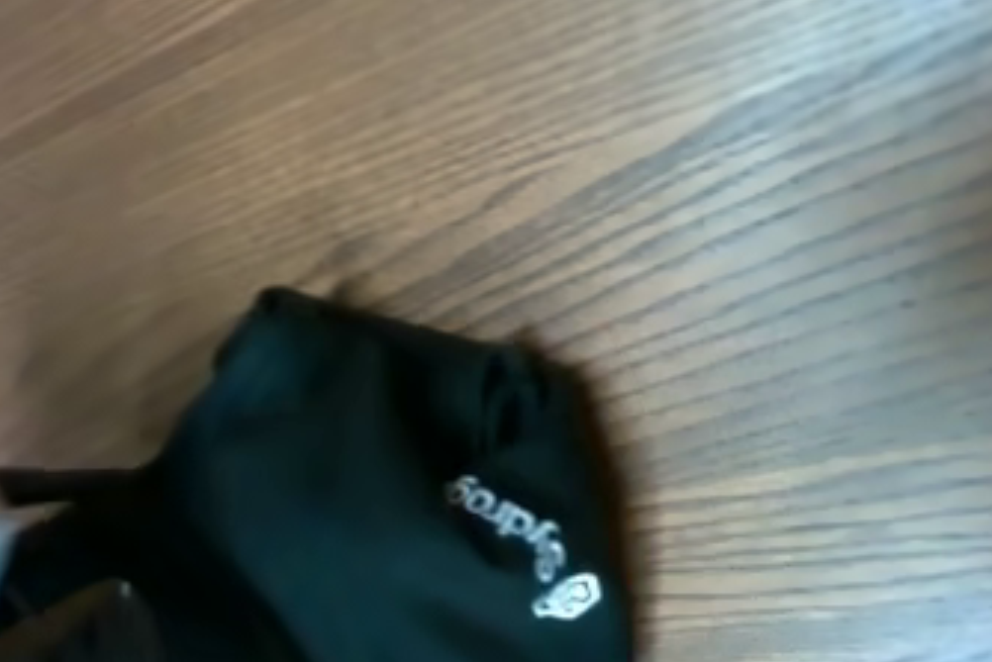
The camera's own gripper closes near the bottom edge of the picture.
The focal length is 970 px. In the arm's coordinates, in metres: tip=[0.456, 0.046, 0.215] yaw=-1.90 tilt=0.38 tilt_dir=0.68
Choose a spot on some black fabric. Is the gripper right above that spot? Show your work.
Black fabric: at (360, 408)
Spot straight below the gripper: (839, 244)
Offset right in the image: about -0.149 m
Offset up in the image: about -0.057 m
Image right, in the arm's axes = (cos(yaw), sin(yaw)) = (cos(-1.90), sin(-1.90)) = (-0.323, -0.946)
Image up, in the arm's axes = (-sin(yaw), cos(yaw)) = (0.946, -0.323)
Move = offset right * image right + offset up * image up = -0.149 * (-0.323, -0.946) + (-0.057) * (0.946, -0.323) = (-0.006, 0.159) m
Target = tip + move = (0.456, 0.046) + (-0.006, 0.159) = (0.450, 0.205) m
Length of the move = sqrt((-0.006)^2 + 0.159^2) = 0.159 m
Lined up (within 0.02 m)? 0.159 >= 0.02, so no
